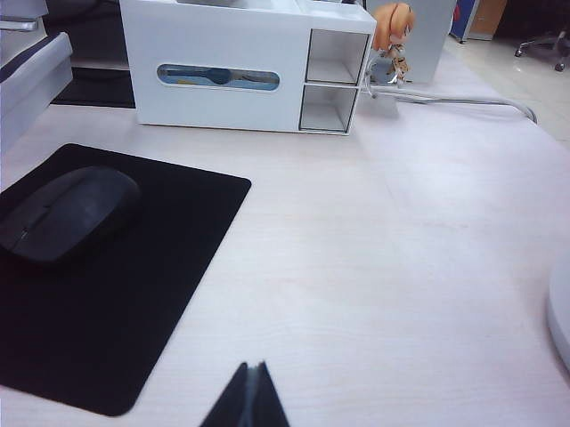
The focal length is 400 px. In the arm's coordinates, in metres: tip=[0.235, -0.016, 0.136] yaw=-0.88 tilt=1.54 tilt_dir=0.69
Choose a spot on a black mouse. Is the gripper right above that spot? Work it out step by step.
Black mouse: pixel (80, 208)
Where the gripper would land: below the image
Offset right in the image ≈ -0.129 m
Offset up in the image ≈ 0.165 m
Image right, in the arm's axes = (cos(yaw), sin(yaw)) = (cos(-0.88), sin(-0.88)) = (0.637, -0.771)
Image up, in the arm's axes = (-sin(yaw), cos(yaw)) = (0.771, 0.637)
Move = offset right · image right + offset up · image up = -0.129 · (0.637, -0.771) + 0.165 · (0.771, 0.637) = (0.045, 0.205) m
Goal = tip + move = (0.235, -0.016) + (0.045, 0.205) = (0.280, 0.189) m
Distance to move = √(0.045² + 0.205²) = 0.210 m
Lined up (within 0.02 m)? 0.210 ≥ 0.02, so no
